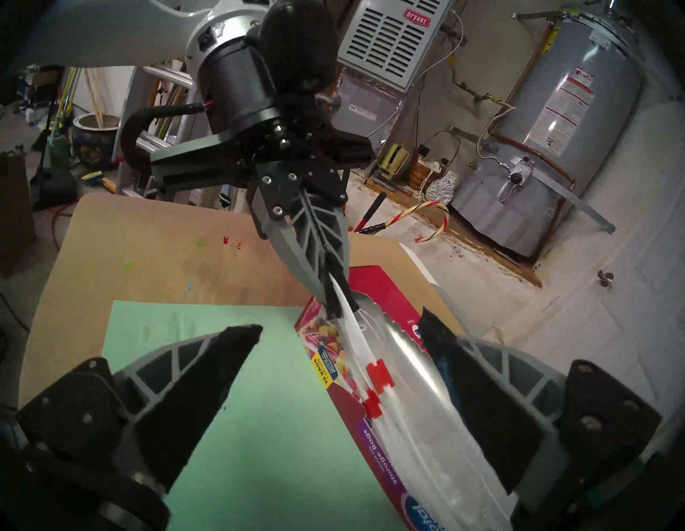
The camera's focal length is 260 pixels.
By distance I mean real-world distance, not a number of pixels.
Prompt: What is the direct line distance between the spot at pixel <502, 23> and the spot at pixel <427, 236>?
Response: ~1.552 m

Prompt: How far off is the spot at pixel <521, 190> from whoever took this picture?
Response: ~1.202 m

Prompt: Find the distance between the spot at pixel <502, 23> and the camera.
Response: ~1.294 m

Prompt: Determine whether the spot at pixel <308, 294> is positioned at a distance of less than 0.4 m from the camera. (Y/N)
Response: Y

Prompt: Could you check which is nearer to the camera, the spot at pixel <247, 37> or the spot at pixel <427, 236>?
Response: the spot at pixel <247, 37>

Prompt: Which is at less depth: the spot at pixel <556, 111> or the spot at pixel <313, 74>?
Response: the spot at pixel <313, 74>

Prompt: Please compute the straight-line distance between the spot at pixel <313, 74> and the spot at pixel <556, 111>.
Response: ~1.527 m

